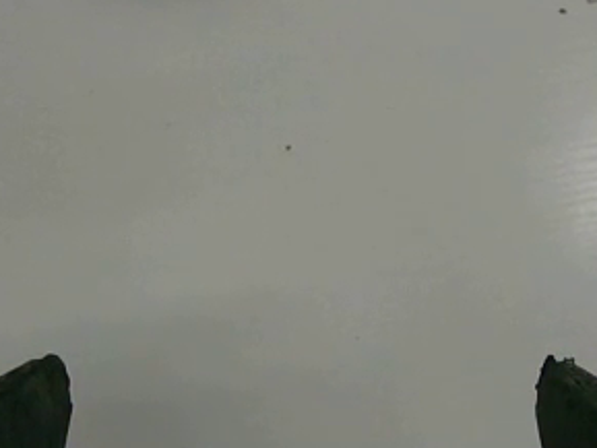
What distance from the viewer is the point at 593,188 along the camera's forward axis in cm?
37.1

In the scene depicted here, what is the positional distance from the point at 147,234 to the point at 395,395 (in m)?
0.15

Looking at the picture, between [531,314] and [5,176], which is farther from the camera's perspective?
[5,176]

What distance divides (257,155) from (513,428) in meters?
0.18

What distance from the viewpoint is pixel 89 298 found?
41.9cm

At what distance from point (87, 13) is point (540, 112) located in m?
0.23

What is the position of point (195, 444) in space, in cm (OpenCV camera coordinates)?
(-5.2, 11.1, 40.4)

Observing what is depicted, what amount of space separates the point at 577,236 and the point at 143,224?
8.37 inches

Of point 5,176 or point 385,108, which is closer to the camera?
point 385,108

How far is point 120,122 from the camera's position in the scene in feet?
1.38

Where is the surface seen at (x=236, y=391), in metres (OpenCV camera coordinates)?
(-0.031, 0.084, 0.401)

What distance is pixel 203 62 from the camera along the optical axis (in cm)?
41.2

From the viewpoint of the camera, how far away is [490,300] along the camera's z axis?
0.38 metres

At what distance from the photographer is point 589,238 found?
37.1 cm

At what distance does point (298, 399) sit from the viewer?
1.294ft

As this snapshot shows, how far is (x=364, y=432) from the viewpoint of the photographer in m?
0.39

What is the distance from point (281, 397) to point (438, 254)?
104 millimetres

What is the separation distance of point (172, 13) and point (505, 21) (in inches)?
6.46

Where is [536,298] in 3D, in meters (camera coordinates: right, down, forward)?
(0.112, 0.035, 0.374)

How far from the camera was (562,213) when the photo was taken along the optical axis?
1.226ft

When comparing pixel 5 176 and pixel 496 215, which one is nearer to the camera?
pixel 496 215
